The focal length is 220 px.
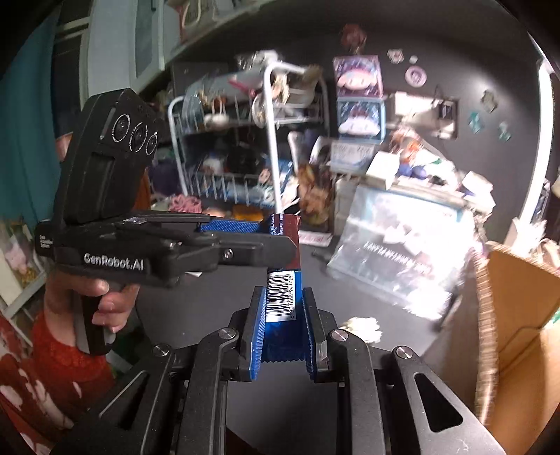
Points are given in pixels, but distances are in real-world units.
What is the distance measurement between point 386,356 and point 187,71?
30.71 inches

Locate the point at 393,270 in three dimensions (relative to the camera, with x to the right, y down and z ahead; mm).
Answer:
(186, 52, 316)

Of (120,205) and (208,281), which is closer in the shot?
(120,205)

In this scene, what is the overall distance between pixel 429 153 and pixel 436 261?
0.865ft

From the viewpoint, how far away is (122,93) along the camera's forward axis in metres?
0.075

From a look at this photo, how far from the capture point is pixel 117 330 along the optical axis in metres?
0.122

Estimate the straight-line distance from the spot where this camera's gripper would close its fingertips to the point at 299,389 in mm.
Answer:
159

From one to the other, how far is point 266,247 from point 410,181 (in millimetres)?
322

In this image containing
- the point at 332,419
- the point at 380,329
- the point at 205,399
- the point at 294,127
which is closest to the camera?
the point at 205,399

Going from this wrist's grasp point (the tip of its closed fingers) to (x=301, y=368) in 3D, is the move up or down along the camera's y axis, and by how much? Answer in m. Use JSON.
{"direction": "down", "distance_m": 0.122}

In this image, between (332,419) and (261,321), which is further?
(332,419)

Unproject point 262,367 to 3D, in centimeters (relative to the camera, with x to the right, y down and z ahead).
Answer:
(-2.1, 16.1, 23.4)

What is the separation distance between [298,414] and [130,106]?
12.08 inches

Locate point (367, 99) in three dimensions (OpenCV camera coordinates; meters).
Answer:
(0.164, -0.260, 0.318)

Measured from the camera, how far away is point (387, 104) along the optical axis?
0.396 metres

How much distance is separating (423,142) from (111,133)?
0.558m

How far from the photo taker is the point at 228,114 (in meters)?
0.383

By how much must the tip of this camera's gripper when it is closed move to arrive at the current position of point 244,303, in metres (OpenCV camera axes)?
(-0.058, 0.066, 0.201)

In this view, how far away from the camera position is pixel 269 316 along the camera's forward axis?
4.16 inches

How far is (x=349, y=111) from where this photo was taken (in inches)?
13.60

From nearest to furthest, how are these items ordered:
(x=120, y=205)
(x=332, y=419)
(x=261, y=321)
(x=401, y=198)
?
1. (x=261, y=321)
2. (x=120, y=205)
3. (x=332, y=419)
4. (x=401, y=198)

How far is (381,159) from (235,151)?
0.980 ft

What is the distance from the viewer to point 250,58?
12.95 inches

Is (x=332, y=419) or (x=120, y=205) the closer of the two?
(x=120, y=205)

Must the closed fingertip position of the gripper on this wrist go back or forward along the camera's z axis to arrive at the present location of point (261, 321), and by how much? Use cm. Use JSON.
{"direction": "back", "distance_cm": 3.7}

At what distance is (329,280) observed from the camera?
1.177 ft

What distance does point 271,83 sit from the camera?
1.040 ft
